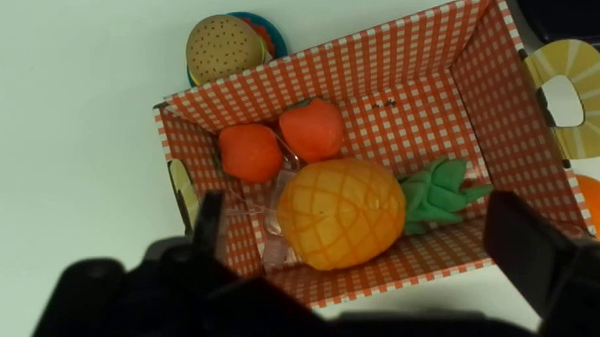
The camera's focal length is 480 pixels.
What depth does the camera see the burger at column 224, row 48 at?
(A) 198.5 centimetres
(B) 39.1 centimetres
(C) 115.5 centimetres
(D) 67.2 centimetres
B
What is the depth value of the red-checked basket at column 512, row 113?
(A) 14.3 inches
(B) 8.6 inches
A
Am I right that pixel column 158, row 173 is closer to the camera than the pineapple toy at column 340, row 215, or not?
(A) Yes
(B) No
B
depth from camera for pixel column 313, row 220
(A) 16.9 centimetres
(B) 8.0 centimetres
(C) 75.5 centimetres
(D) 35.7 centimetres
D
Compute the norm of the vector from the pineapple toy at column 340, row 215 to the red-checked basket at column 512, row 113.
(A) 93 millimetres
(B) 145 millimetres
B
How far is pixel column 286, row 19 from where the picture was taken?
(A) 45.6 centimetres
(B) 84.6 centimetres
A
